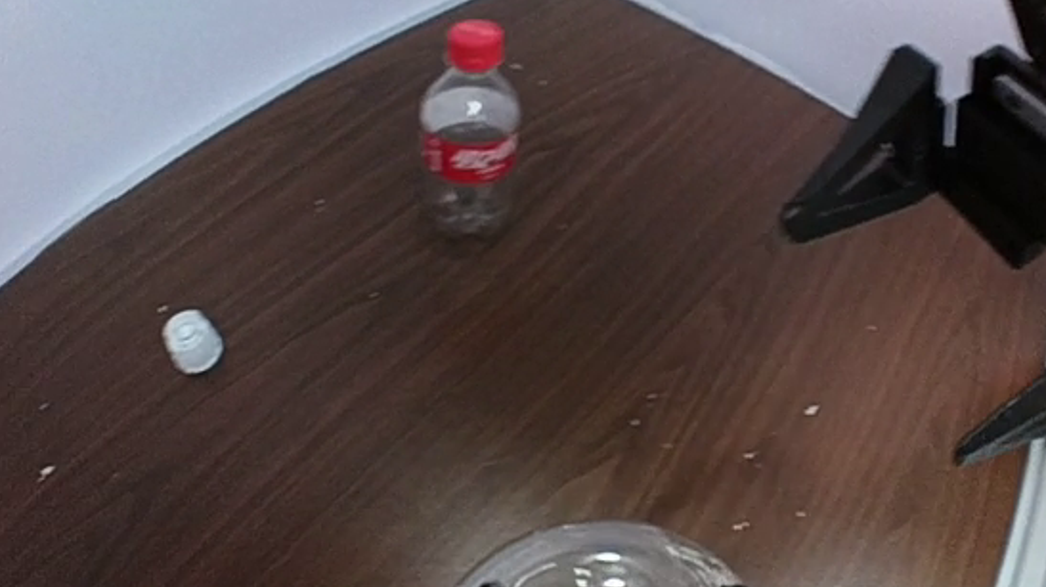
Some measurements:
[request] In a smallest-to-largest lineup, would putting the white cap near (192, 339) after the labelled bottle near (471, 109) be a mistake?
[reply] Yes.
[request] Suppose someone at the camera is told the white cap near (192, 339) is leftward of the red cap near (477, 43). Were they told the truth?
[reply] Yes.
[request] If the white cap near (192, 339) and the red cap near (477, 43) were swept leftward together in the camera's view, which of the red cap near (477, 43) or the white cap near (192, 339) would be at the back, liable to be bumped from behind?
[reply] The red cap.
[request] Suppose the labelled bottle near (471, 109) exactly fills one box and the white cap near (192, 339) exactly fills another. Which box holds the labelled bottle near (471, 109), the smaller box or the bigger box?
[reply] The bigger box.
